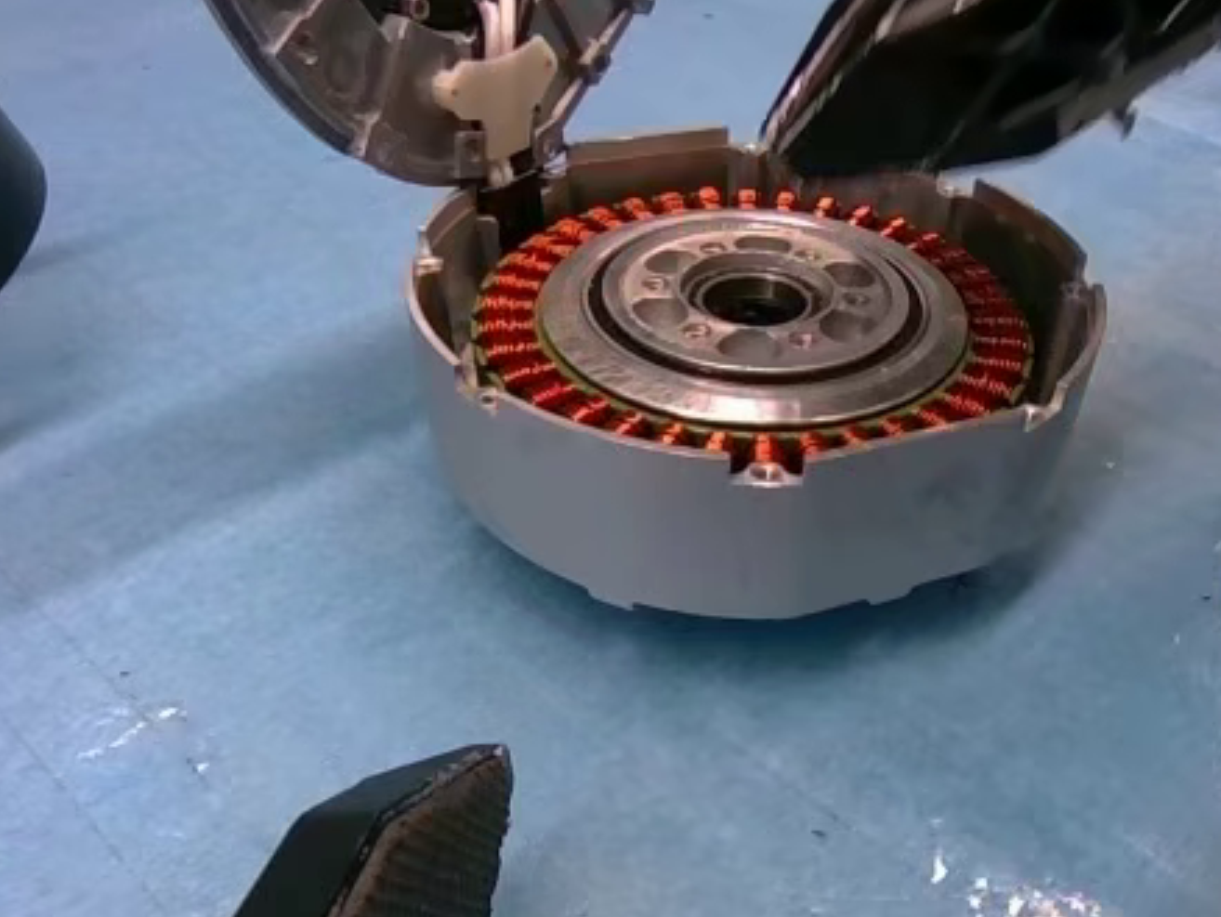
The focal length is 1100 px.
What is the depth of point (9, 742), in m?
0.126
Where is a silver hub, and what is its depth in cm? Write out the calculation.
Pixel: (745, 319)
Opposite edges: (539, 319), (965, 319)
Apparent size = 965 - 539 = 426 px
Real size ~ 5.8 cm
Distance = focal length * real size / apparent size = 1100 * 5.8 / 426 = 15.0 cm
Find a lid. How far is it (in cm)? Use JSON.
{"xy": [441, 59], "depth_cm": 14.8}
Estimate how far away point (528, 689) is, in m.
0.137
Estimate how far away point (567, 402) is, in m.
0.133
